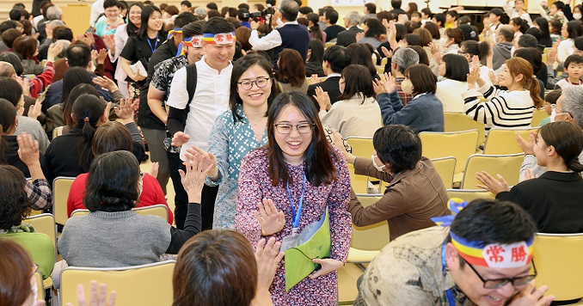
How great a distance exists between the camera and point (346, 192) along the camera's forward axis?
105 inches

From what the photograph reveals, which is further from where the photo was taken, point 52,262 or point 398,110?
point 398,110

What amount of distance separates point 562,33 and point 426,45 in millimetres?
2688

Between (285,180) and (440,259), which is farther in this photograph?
(285,180)

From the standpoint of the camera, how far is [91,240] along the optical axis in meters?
2.78

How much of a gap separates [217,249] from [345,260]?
937 mm

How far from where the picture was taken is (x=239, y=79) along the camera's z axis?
319 centimetres

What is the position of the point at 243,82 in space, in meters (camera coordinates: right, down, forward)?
(-0.22, -0.33, 3.18)

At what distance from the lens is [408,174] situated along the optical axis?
320 cm

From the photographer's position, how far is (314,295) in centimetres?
264

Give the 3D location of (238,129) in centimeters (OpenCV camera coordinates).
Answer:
(-24, -11, 312)

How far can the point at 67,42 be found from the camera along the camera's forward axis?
7.96 metres

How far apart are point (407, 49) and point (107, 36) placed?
3441mm

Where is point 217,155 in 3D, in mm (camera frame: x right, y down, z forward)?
(-330, 10, 3074)

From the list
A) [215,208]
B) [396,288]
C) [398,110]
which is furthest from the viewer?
[398,110]

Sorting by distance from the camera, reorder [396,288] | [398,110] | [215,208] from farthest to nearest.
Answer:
[398,110] → [215,208] → [396,288]

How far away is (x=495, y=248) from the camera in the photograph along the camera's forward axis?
69.9 inches

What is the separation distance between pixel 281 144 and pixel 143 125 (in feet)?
9.18

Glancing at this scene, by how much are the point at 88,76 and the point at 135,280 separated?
10.8 feet

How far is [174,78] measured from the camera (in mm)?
3873

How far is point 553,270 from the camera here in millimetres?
2967

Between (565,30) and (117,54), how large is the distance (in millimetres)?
6471

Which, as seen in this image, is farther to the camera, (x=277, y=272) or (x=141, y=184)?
(x=141, y=184)
